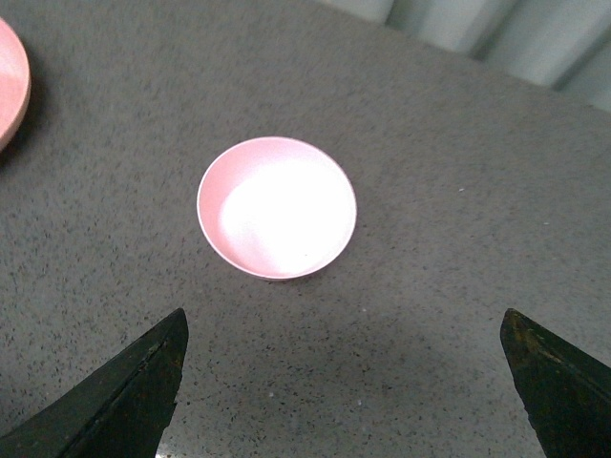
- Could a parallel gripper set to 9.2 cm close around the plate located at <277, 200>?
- No.
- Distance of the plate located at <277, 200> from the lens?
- 33.8 cm.
